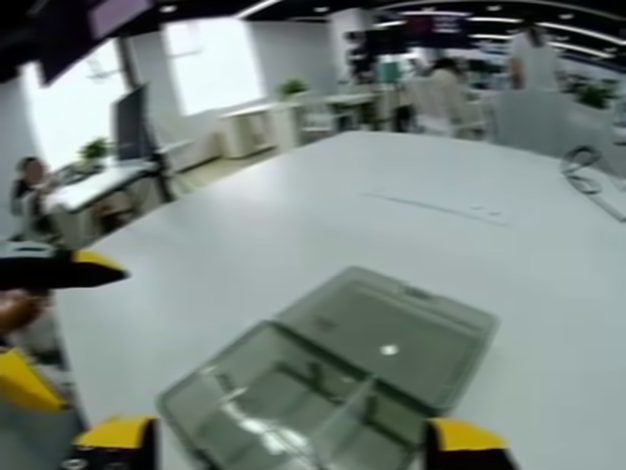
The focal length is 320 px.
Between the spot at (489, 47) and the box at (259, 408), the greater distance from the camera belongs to the spot at (489, 47).
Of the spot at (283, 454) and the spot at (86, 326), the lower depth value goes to the spot at (283, 454).
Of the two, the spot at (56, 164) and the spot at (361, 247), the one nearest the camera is the spot at (361, 247).
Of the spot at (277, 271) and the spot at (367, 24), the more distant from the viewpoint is the spot at (367, 24).
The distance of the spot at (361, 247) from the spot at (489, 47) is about 6674 millimeters.
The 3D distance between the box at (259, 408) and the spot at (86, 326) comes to 316 millimeters.
